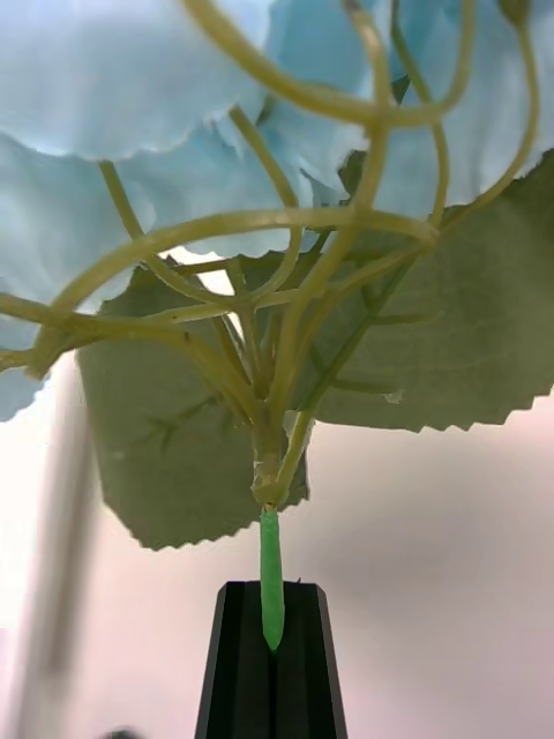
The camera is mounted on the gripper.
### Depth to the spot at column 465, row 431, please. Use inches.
Roughly 11.2 inches

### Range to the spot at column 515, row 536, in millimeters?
Roughly 271 millimeters

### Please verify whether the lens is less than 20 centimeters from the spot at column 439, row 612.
Nope

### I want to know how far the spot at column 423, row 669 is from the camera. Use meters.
Roughly 0.272 meters

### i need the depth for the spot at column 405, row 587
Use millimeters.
Roughly 279 millimeters

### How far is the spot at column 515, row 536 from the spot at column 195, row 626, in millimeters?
Roughly 213 millimeters

